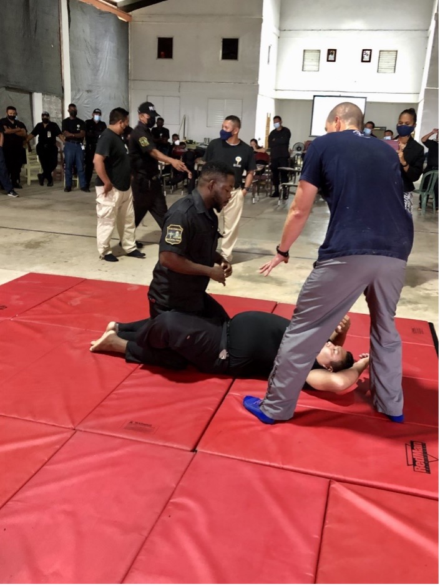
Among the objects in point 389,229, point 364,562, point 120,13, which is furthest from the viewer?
point 120,13

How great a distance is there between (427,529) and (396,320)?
2377 mm

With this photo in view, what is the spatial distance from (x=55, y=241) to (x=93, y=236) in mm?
567

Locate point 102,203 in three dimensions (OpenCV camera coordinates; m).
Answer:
(-1.25, -0.95, 5.42)

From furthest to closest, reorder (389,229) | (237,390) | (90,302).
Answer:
1. (90,302)
2. (237,390)
3. (389,229)

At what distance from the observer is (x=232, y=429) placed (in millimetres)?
2471

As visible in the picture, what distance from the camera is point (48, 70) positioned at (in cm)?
1298

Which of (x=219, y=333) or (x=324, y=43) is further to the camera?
(x=324, y=43)

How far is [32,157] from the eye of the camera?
38.5ft

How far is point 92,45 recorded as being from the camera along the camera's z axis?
1471 cm

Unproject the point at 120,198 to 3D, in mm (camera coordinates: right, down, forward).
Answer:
(-1070, -1016, 5469)

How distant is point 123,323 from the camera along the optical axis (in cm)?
333

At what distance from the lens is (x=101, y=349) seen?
10.6 feet

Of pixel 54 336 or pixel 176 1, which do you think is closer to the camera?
pixel 54 336

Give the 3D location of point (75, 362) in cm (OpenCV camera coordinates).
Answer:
(-88, 42, 312)

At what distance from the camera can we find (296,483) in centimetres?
213

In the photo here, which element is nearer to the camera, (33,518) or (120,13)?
(33,518)

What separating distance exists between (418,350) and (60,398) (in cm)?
235

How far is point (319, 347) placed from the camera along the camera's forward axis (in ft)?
7.98

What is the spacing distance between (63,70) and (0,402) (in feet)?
42.9

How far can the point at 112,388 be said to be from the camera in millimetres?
2818

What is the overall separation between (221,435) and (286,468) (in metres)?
0.35

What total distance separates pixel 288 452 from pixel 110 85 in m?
15.8
